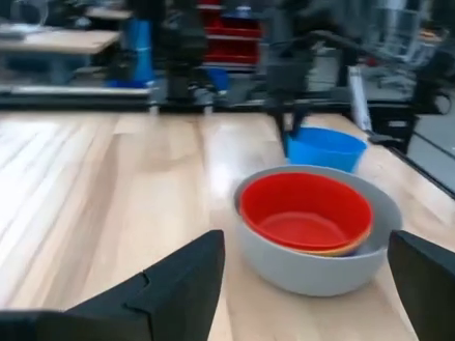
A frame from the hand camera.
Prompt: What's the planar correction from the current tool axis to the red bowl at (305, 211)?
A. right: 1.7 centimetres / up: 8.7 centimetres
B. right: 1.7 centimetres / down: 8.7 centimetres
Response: B

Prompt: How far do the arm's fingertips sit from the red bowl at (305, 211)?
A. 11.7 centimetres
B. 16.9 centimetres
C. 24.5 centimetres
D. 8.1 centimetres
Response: C

